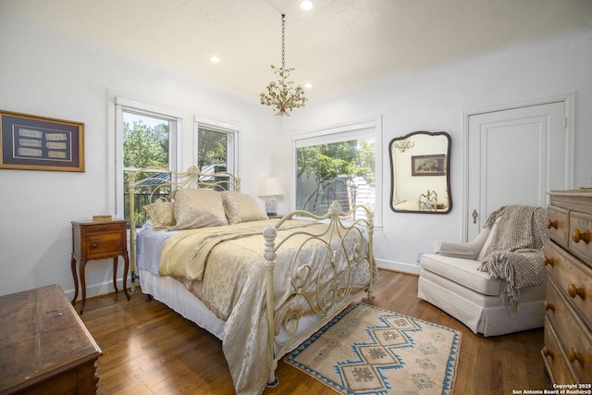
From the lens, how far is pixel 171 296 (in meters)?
2.27

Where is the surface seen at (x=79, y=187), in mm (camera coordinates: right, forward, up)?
(-2254, 2645, 106)

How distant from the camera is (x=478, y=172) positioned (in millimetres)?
3049

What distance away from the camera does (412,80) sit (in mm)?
3473

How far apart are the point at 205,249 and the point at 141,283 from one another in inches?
56.2

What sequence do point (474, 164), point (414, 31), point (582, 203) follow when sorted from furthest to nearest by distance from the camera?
point (474, 164) → point (414, 31) → point (582, 203)

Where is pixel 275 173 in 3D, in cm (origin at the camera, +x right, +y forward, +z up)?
(-40, 487, 46)

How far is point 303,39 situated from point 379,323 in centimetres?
281

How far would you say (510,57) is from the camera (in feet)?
9.33

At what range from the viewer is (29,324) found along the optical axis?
103 centimetres

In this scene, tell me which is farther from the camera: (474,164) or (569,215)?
(474,164)

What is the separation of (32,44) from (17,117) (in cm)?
71

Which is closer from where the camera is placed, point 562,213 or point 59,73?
point 562,213

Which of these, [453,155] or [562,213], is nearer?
[562,213]

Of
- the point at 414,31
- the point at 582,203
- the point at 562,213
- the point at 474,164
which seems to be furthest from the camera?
the point at 474,164

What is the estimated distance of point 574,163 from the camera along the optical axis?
2.53m

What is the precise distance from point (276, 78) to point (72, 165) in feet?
8.43

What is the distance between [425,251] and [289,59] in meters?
2.99

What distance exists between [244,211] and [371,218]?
61.2 inches

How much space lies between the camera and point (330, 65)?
126 inches

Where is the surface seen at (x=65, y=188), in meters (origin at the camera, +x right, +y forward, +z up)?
(-2.32, 2.56, 0.09)

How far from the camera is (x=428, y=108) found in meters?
3.37

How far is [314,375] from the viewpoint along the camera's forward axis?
1553mm
